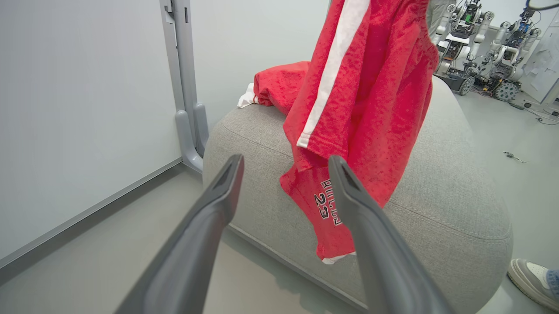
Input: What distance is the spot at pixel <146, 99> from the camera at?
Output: Maybe 20.0 in.
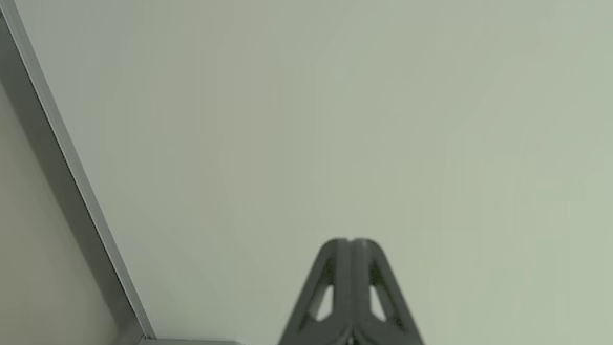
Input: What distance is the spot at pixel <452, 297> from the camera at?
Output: Maybe 28.1 in.
